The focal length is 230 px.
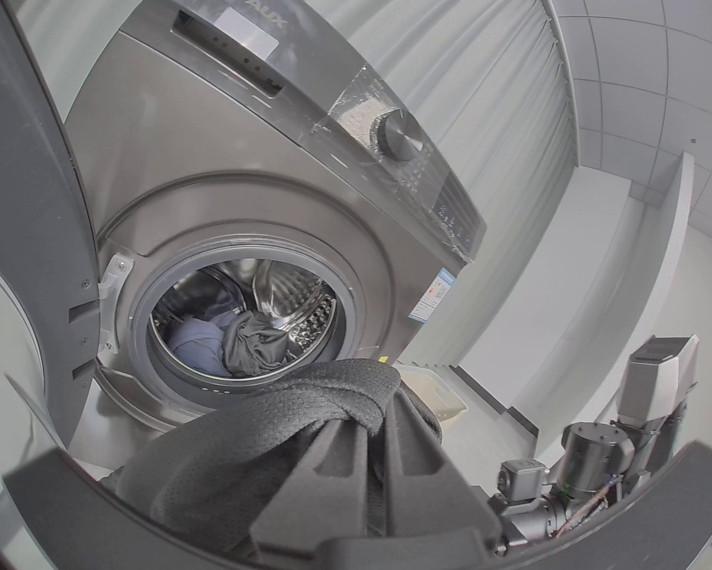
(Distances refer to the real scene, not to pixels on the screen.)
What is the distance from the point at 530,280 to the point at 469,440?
5.278ft

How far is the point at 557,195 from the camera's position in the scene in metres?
1.701

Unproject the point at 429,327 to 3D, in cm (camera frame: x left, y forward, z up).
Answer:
(-55.7, 171.8, -33.0)

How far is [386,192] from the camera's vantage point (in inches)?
10.95

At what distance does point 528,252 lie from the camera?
6.256 feet

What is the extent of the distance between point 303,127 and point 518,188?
5.808 ft

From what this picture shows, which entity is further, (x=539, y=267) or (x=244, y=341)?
(x=539, y=267)

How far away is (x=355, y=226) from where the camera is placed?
29.4 centimetres

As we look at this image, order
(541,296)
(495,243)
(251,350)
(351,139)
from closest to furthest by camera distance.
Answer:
(351,139) < (251,350) < (495,243) < (541,296)

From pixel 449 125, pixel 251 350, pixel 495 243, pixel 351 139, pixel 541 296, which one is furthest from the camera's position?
pixel 541 296

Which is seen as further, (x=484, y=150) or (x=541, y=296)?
(x=541, y=296)

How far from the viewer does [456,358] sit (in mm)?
2277

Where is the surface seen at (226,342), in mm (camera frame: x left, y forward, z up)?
(268, 448, -123)

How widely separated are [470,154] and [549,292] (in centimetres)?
166.5

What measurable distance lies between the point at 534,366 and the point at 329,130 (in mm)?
2513

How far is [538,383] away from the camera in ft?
6.021

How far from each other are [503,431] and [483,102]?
7.827ft

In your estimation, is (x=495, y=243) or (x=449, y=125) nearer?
(x=449, y=125)

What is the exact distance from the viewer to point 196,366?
0.393m

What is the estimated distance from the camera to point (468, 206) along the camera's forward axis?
37.3cm

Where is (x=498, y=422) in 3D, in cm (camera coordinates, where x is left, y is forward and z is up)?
(-124.5, 170.6, -125.4)

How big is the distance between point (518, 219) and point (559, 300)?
0.952 metres

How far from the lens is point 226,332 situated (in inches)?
18.30
